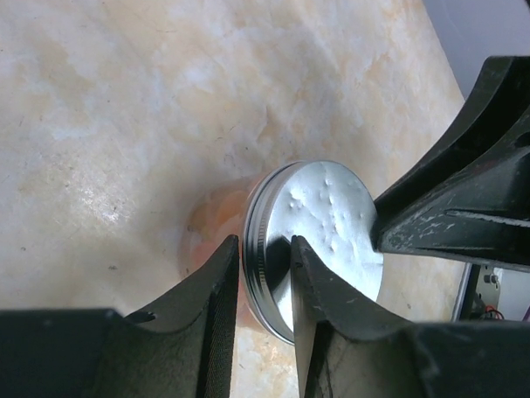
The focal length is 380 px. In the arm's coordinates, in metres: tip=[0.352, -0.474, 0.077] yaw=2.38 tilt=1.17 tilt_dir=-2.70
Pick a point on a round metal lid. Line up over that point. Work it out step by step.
Round metal lid: pixel (311, 203)
Where the gripper would land: (264, 245)
Offset right in the image: about 0.021 m
Offset up in the image: about 0.019 m
Image right, in the arm's axes = (cos(yaw), sin(yaw)) = (cos(2.38), sin(2.38)) = (-0.724, 0.690)
Image up, in the arm's axes = (-sin(yaw), cos(yaw)) = (-0.690, -0.724)
Move = offset right * image right + offset up * image up = 0.021 * (-0.724, 0.690) + 0.019 * (-0.690, -0.724) = (-0.028, 0.001) m
Goal = tip + move = (0.352, -0.474) + (-0.028, 0.001) = (0.324, -0.473) m
Length of the move = sqrt((-0.028)^2 + 0.001^2) = 0.028 m
Lined up before moving (within 0.02 m)? 0.028 >= 0.02, so no
